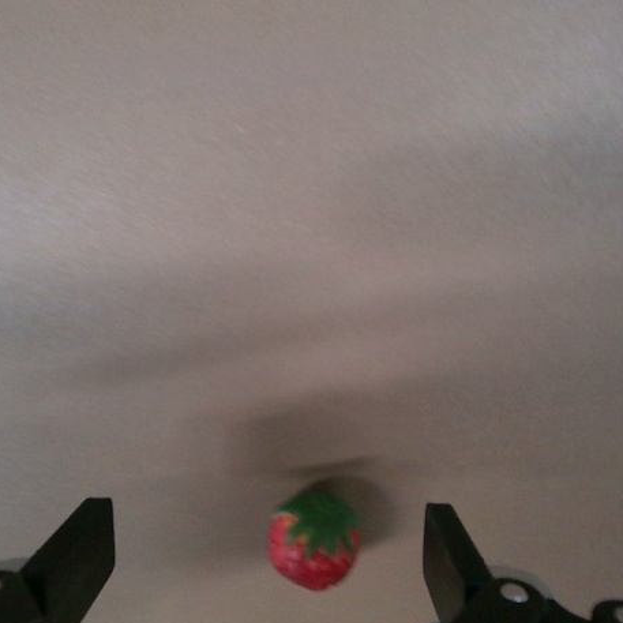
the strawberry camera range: 0.175 m
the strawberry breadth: 0.030 m
